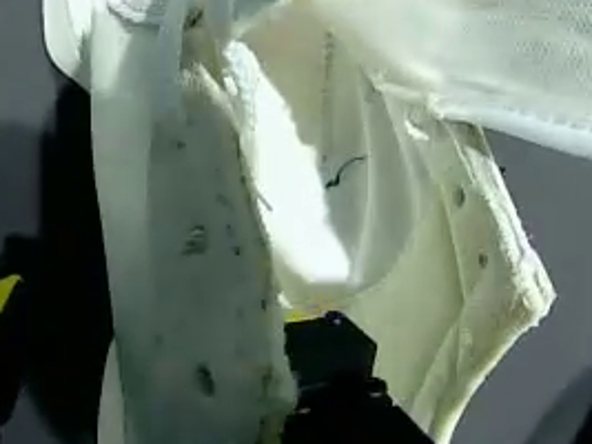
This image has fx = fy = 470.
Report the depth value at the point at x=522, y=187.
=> The depth is 242mm.
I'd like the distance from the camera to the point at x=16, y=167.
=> Depth: 138mm.
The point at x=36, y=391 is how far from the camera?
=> I'd estimate 150mm.
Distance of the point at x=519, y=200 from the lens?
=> I'd say 243mm.
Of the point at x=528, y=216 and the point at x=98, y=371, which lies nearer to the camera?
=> The point at x=98, y=371, I think.
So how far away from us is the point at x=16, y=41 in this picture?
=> 132mm.
